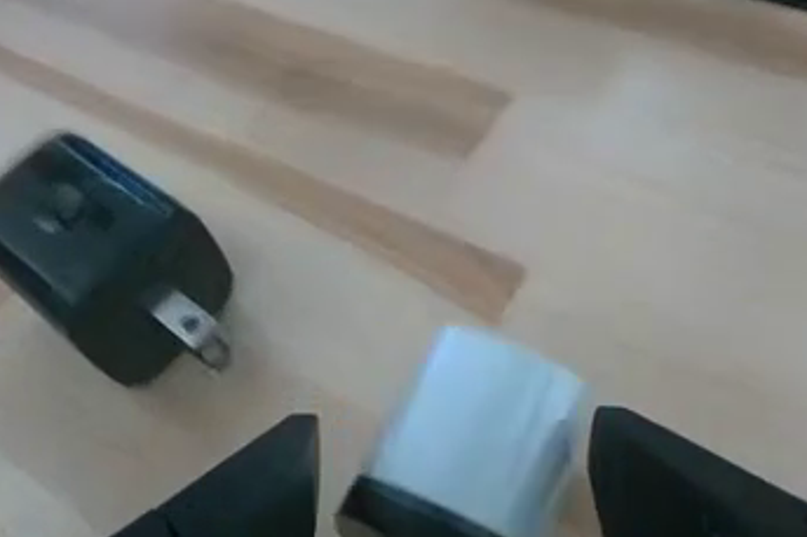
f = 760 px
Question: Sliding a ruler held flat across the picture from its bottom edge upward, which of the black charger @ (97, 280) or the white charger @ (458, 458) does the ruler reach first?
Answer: The white charger.

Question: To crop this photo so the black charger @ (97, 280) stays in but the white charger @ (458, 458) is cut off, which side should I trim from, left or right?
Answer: Right.

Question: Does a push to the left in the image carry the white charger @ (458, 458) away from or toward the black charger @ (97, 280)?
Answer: Toward.

